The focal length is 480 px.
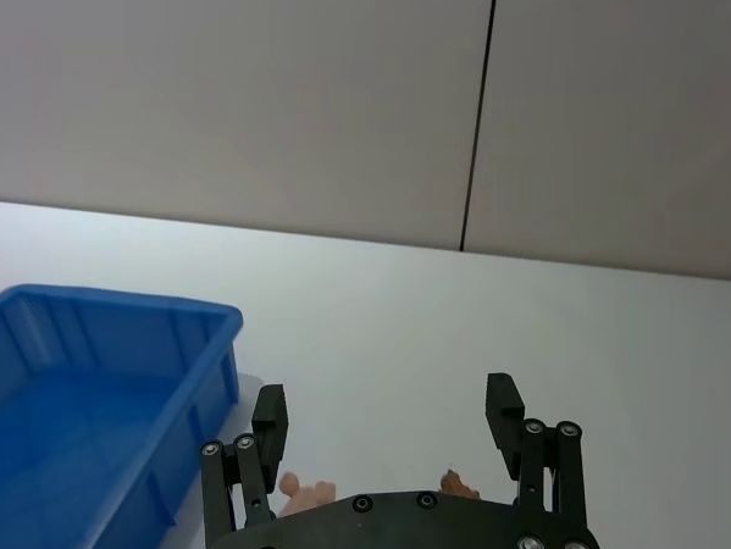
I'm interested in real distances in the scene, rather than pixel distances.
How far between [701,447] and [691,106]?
298 mm

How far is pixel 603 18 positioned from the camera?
410 mm

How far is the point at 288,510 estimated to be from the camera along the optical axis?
0.778ft

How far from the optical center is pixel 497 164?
497 millimetres

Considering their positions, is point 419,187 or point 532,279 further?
point 419,187

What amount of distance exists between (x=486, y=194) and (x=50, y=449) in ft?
1.446

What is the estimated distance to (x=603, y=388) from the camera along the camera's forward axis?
14.64 inches

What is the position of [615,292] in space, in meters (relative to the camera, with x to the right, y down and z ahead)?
(0.252, 0.018, 0.478)

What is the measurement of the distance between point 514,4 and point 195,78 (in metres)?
0.326

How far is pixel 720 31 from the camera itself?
15.49 inches

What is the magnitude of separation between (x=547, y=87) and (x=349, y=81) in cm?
19.2

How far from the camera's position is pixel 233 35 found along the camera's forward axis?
48.0 cm

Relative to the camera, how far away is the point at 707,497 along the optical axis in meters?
0.294

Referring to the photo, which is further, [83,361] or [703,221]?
[703,221]

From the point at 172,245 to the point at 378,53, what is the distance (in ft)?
1.011

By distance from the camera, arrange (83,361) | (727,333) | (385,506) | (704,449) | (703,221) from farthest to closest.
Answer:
(703,221), (727,333), (83,361), (704,449), (385,506)

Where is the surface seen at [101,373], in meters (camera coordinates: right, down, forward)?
(-0.203, 0.077, 0.372)

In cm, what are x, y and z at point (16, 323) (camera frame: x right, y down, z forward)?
(-25.1, 3.5, 34.6)

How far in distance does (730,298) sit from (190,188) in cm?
59.7

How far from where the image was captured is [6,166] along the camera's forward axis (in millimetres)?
608

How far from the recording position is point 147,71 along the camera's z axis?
513mm

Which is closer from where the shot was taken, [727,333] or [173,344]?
[173,344]

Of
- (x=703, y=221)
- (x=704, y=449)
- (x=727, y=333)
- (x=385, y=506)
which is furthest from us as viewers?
(x=703, y=221)
